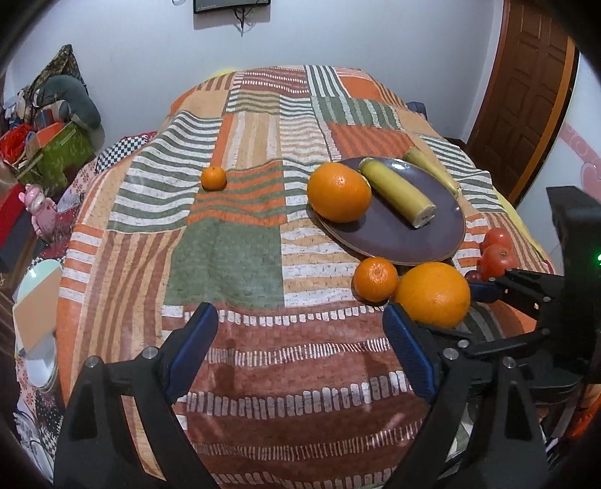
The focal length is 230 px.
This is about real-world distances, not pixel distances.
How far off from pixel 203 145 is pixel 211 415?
389mm

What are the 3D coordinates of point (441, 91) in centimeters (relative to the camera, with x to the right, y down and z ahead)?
(114.7, -123.2, 132.5)

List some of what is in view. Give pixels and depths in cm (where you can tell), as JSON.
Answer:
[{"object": "wooden door", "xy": [525, 85]}, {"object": "small mandarin", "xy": [375, 278], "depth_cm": 17.4}, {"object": "purple plate", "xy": [375, 237], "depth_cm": 23.9}]

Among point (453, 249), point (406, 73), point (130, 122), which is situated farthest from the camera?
point (406, 73)

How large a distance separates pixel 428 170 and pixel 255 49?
4.078 feet

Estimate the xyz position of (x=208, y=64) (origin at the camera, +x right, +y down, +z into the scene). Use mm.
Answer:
(-523, -1002, 932)

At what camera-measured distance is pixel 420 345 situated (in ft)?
0.240

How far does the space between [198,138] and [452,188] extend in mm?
428

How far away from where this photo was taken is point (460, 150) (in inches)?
16.98

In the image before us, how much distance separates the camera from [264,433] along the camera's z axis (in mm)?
113

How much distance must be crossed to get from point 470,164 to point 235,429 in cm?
60.3

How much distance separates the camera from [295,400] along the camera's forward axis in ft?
0.423

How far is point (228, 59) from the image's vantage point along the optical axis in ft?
3.107

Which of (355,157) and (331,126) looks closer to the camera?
(355,157)

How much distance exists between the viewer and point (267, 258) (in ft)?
0.691

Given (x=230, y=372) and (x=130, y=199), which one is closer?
(x=230, y=372)

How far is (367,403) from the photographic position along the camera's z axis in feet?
0.387

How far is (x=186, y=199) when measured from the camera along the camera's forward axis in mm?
265
